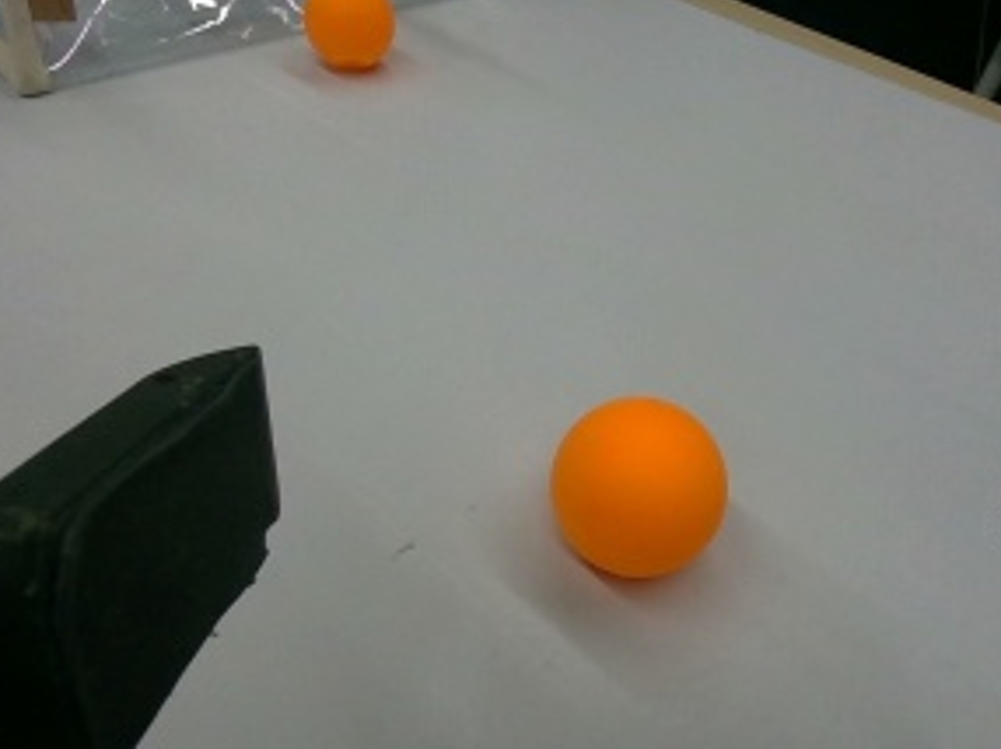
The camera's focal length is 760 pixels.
Question: Test: the orange ping-pong ball located at (635, 467) width greater than 1.6 cm?
Answer: Yes

